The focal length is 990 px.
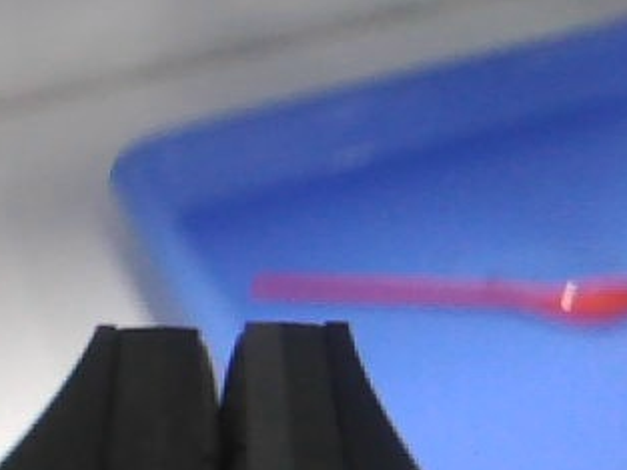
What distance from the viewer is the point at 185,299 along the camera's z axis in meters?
0.346

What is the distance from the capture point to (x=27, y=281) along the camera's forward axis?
0.409 m

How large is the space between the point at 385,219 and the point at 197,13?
0.212 m

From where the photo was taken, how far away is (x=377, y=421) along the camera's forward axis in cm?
9.9

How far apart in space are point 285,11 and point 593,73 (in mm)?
187

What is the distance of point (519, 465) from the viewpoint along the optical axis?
1.041ft

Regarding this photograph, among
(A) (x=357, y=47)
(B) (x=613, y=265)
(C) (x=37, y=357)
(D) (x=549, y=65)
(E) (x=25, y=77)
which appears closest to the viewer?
(C) (x=37, y=357)

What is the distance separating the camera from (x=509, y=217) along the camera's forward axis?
428 mm

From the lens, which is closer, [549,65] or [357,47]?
[549,65]

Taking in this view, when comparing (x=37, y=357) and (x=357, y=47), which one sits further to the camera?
(x=357, y=47)

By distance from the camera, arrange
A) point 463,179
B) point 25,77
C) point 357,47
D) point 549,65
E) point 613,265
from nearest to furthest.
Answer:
point 613,265, point 463,179, point 549,65, point 25,77, point 357,47

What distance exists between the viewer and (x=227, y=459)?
0.092 m

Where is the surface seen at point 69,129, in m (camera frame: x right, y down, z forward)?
(-0.131, -0.057, 0.520)

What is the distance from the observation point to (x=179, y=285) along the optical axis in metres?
0.352

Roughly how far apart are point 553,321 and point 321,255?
0.093m

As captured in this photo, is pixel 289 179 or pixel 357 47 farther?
pixel 357 47

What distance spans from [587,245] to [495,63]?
12.1 centimetres

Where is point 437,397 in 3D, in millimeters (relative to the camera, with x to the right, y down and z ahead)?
(41, 54, 342)

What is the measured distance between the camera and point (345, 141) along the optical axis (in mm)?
466

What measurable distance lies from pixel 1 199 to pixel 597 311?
27.0cm

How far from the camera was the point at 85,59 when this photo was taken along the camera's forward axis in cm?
55.1

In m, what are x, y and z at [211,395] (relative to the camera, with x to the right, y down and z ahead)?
(-0.010, 0.016, 0.100)

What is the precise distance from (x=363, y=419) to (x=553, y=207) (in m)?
0.351
